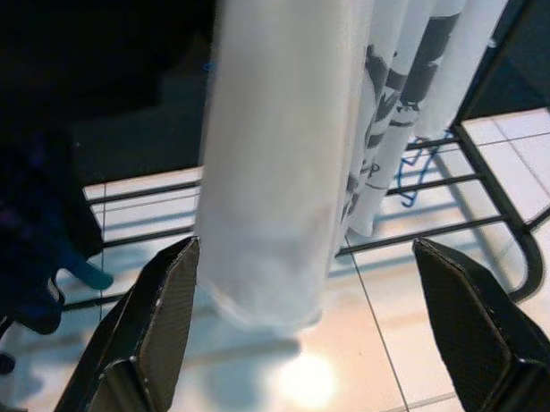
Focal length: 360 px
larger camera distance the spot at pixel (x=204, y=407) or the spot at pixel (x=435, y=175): the spot at pixel (x=435, y=175)
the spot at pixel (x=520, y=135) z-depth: 991 mm
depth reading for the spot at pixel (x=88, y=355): 67 mm
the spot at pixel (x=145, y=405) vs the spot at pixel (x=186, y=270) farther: the spot at pixel (x=186, y=270)
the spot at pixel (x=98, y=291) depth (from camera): 731 mm
